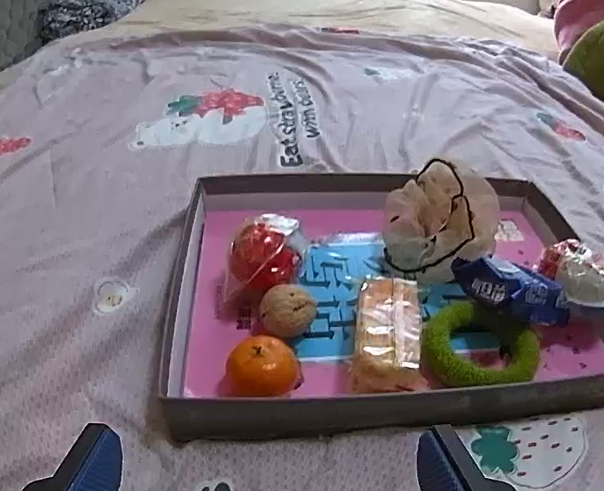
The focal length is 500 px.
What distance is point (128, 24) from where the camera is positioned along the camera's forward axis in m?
1.095

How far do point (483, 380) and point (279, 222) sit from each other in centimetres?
16.2

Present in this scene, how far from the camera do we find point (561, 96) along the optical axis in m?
0.682

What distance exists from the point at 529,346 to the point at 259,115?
0.409m

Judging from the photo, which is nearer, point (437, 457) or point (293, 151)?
point (437, 457)

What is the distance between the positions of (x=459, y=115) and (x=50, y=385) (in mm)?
546

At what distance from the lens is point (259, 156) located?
503mm

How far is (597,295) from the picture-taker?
0.958ft

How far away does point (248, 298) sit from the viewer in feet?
1.043

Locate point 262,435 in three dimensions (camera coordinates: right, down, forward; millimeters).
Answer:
(-21, 99, 251)

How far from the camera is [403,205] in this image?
370 mm

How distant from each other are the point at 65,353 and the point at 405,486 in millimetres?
215

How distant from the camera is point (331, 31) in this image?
92.5 centimetres

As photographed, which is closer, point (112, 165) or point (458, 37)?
point (112, 165)

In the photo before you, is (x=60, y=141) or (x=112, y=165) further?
(x=60, y=141)

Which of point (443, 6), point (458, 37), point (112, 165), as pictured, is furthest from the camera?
point (443, 6)

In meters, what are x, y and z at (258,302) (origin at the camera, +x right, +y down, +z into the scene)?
(-0.027, 0.036, 0.317)

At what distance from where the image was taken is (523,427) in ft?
0.837

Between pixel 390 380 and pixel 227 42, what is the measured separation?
2.430 ft

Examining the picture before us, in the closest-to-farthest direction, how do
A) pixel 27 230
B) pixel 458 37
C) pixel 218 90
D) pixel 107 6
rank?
pixel 27 230, pixel 218 90, pixel 458 37, pixel 107 6

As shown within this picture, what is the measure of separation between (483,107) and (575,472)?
513 millimetres

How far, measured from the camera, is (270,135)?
0.537m

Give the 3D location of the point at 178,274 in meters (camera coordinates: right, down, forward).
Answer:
(-0.080, 0.018, 0.319)
